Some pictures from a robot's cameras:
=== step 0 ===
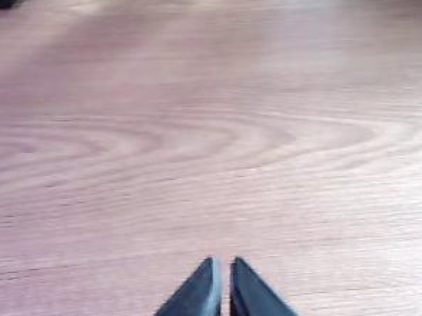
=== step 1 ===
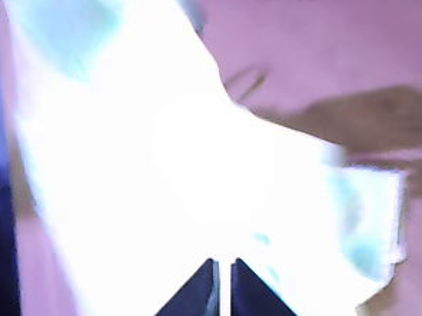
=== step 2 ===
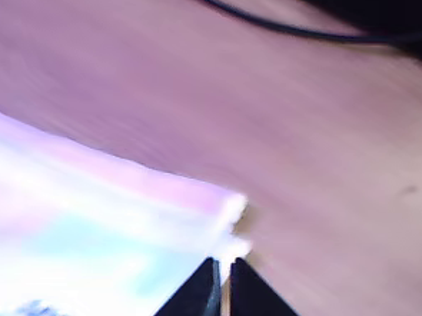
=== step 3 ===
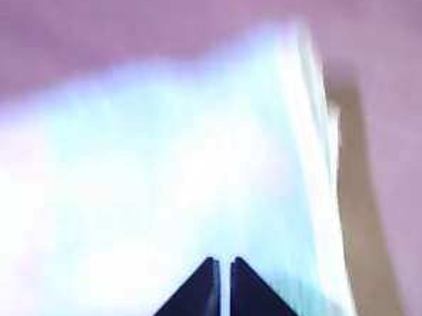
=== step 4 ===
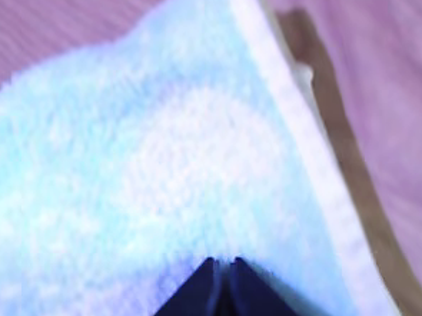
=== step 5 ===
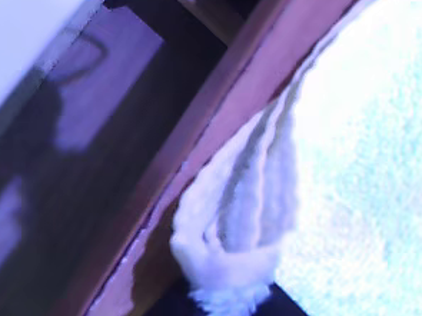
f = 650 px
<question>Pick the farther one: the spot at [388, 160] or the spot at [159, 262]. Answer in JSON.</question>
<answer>{"estimate": "spot at [388, 160]"}</answer>
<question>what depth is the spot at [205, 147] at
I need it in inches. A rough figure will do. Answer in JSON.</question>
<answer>{"estimate_in": 6}</answer>
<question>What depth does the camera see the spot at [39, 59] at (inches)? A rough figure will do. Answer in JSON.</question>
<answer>{"estimate_in": 5}</answer>
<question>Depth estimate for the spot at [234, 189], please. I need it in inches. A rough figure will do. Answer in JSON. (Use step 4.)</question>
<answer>{"estimate_in": 5}</answer>
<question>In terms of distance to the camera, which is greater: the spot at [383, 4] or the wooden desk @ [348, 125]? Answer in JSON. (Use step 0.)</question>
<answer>{"estimate": "spot at [383, 4]"}</answer>
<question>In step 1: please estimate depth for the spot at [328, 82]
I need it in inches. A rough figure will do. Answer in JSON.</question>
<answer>{"estimate_in": 21}</answer>
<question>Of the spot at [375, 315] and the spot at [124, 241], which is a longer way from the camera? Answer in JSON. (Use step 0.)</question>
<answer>{"estimate": "spot at [124, 241]"}</answer>
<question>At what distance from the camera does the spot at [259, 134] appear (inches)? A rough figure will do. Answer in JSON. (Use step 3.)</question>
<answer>{"estimate_in": 8}</answer>
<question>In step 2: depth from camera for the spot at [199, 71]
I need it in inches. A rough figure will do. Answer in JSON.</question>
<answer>{"estimate_in": 13}</answer>
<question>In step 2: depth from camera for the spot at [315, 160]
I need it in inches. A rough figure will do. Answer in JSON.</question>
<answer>{"estimate_in": 11}</answer>
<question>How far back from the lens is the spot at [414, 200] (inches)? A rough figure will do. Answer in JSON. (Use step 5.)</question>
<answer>{"estimate_in": 6}</answer>
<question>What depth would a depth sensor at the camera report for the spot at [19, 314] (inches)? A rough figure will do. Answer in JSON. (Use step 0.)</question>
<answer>{"estimate_in": 10}</answer>
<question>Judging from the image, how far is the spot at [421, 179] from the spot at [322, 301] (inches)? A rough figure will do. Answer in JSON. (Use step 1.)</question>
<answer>{"estimate_in": 5}</answer>
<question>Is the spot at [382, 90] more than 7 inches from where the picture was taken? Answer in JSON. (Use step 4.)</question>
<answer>{"estimate": false}</answer>
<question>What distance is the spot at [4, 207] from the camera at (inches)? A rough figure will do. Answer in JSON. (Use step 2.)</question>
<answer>{"estimate_in": 11}</answer>
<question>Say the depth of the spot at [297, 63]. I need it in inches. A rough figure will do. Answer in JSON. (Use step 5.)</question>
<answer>{"estimate_in": 6}</answer>
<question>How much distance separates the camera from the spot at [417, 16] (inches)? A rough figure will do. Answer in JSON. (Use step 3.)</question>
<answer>{"estimate_in": 8}</answer>
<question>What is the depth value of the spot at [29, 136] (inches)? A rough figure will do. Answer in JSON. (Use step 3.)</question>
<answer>{"estimate_in": 9}</answer>
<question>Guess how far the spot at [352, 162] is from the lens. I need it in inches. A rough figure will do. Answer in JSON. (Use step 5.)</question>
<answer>{"estimate_in": 6}</answer>
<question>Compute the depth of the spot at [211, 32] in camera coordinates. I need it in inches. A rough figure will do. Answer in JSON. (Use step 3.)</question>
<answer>{"estimate_in": 9}</answer>
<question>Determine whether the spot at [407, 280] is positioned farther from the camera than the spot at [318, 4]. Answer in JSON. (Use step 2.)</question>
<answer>{"estimate": false}</answer>
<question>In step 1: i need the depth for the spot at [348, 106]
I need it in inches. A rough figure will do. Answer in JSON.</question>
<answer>{"estimate_in": 19}</answer>
